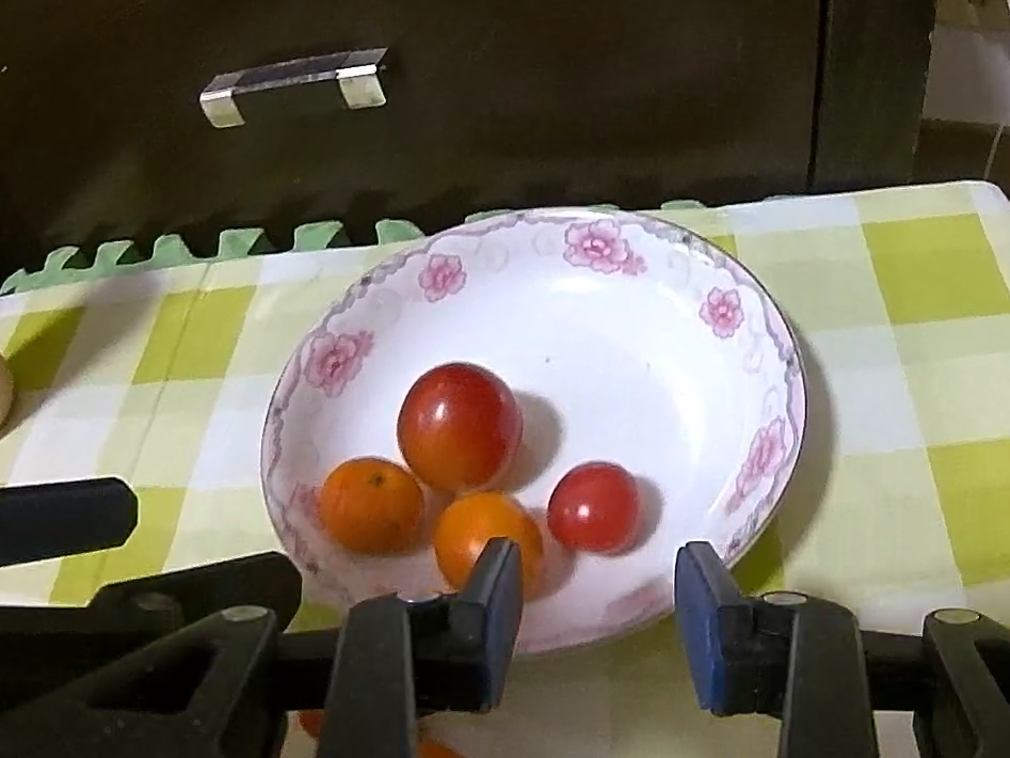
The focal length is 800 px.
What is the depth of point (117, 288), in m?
0.376
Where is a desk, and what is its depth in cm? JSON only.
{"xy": [994, 382], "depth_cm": 27.5}
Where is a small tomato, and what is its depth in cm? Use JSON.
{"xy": [594, 507], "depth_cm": 23.7}
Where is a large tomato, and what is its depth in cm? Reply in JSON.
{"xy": [461, 425], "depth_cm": 24.5}
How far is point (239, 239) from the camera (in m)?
0.386
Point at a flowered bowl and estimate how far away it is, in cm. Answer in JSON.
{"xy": [674, 318], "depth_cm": 29.9}
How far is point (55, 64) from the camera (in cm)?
31.7
